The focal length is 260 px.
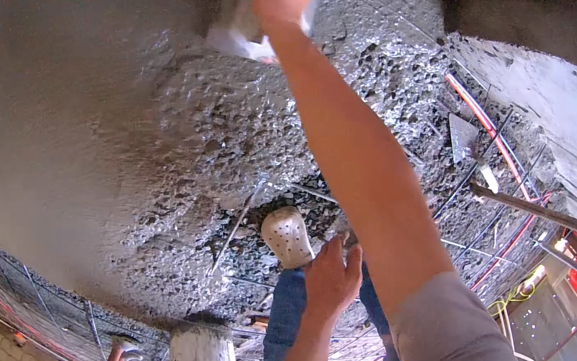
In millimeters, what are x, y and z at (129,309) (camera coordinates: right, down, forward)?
(-603, 513, 756)

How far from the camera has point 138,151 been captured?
1.417 feet

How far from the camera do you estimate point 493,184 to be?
0.639 m

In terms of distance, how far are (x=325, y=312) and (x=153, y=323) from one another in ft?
2.962

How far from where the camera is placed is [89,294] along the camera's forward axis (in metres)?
0.730

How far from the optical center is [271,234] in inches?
26.08

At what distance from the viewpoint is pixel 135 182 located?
1.527ft

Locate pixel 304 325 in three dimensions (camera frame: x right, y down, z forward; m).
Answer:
(0.026, 0.217, 0.337)

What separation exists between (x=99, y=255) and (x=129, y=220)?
0.717 feet

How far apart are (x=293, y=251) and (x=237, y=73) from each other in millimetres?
458

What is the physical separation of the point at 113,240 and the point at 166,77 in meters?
0.473

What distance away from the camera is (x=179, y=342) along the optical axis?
78.3 centimetres

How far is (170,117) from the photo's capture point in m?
0.407

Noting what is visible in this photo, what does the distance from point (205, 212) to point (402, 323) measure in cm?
52.2

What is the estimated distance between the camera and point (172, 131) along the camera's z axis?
0.422 metres

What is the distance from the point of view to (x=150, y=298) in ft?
2.338

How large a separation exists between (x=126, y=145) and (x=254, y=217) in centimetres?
37.5

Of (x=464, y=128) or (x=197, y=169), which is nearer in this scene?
(x=197, y=169)

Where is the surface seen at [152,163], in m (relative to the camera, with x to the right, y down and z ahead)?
(-0.267, -0.030, 0.452)
